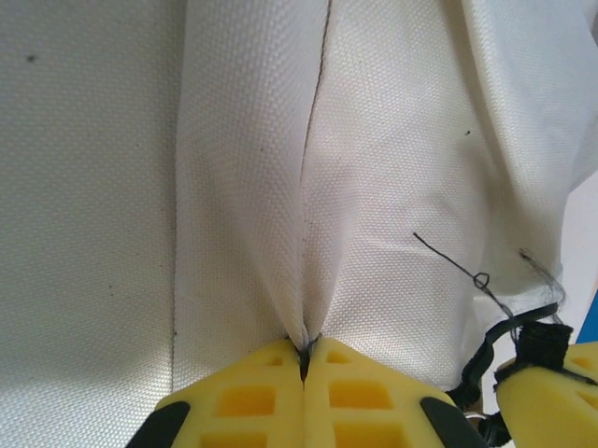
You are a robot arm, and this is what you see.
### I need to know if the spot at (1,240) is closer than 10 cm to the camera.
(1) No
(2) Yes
(2)

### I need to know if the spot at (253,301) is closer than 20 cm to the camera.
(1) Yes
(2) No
(1)

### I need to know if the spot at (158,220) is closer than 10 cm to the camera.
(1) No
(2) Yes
(2)

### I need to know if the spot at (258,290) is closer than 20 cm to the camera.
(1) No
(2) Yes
(2)

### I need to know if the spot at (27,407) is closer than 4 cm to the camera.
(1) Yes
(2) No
(2)

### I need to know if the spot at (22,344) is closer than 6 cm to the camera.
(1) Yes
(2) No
(2)

